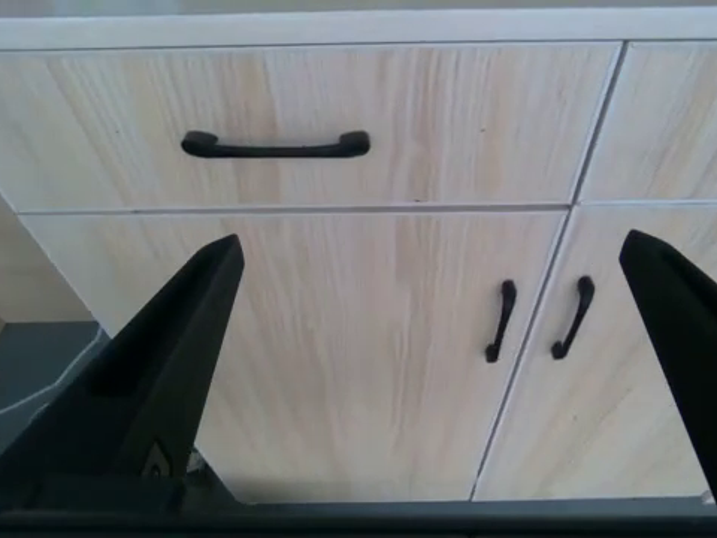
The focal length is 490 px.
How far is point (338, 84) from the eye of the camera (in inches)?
12.14

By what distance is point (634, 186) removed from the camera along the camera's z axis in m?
0.38

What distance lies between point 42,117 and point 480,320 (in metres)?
0.41

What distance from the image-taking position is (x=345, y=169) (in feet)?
1.18

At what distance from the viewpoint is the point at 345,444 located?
2.553 ft

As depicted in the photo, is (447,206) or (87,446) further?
(447,206)

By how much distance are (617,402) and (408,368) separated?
13.21 inches

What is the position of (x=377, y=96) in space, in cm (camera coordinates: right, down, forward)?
(1.2, -11.1, 31.5)

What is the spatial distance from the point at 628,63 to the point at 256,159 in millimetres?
254

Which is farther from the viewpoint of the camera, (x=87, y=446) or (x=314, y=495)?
(x=314, y=495)

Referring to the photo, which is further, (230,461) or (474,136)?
(230,461)

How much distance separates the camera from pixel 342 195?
1.239ft

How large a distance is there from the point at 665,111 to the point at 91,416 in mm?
385

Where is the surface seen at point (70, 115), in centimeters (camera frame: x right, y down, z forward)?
(-18.5, -9.9, 33.1)

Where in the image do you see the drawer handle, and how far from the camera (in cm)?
(275, 151), 33.7 cm

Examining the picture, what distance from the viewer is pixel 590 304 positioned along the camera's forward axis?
0.50m

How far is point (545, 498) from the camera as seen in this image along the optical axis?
3.375 ft

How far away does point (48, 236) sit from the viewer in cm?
41.9
